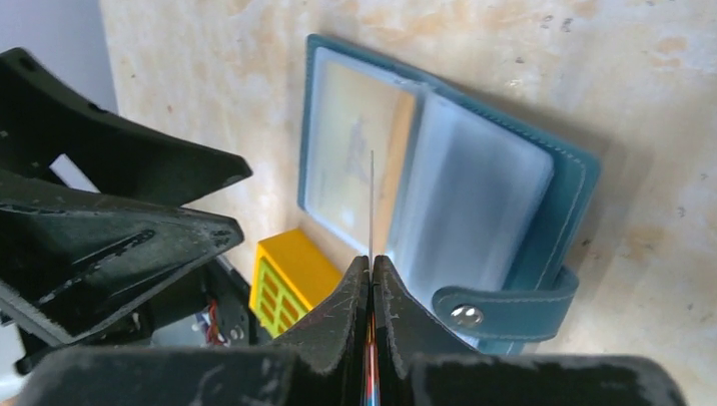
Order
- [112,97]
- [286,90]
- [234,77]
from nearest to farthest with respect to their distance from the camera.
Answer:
[286,90]
[234,77]
[112,97]

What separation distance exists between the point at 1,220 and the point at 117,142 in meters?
0.07

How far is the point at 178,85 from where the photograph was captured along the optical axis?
39.3cm

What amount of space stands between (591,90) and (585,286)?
0.07 m

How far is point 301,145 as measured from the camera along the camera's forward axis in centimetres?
24.5

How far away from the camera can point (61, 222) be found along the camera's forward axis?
17.1cm

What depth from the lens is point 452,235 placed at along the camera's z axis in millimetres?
171

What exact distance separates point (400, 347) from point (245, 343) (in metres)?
0.37

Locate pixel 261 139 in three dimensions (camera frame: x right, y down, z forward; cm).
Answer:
(-6.6, -4.4, 30.5)

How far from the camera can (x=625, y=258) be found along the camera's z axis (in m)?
0.14

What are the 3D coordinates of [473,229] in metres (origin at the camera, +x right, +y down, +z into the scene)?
(0.043, 0.010, 0.160)

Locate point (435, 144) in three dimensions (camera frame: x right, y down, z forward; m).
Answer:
(0.031, -0.023, 0.172)

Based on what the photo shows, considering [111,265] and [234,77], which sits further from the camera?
[234,77]

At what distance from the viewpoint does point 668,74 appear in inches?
4.57

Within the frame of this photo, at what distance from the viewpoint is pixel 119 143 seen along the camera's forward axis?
0.23 metres

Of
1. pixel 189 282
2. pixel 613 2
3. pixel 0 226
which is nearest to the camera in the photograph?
pixel 613 2

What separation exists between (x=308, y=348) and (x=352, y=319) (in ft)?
0.06

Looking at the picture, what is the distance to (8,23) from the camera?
1.638 feet

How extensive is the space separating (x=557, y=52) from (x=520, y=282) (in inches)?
3.06

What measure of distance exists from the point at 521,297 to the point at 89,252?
0.17m

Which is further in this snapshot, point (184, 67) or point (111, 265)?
point (184, 67)

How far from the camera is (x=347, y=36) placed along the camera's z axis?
21.2 cm

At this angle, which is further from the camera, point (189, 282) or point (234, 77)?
point (189, 282)
